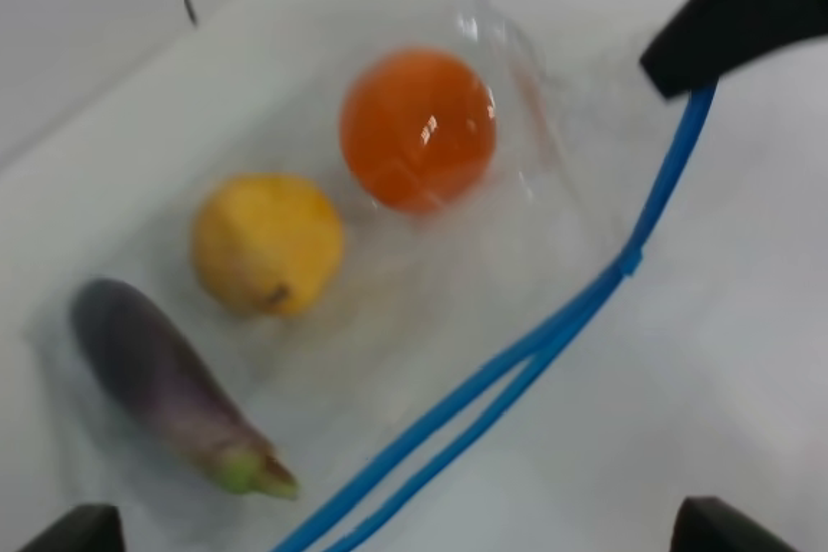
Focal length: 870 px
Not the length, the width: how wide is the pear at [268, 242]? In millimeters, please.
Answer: 70 mm
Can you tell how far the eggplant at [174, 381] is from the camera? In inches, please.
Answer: Looks like 15.2 in.
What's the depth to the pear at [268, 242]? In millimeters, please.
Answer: Estimated at 388 mm.
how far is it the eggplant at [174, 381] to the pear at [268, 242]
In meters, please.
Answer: approx 0.074 m
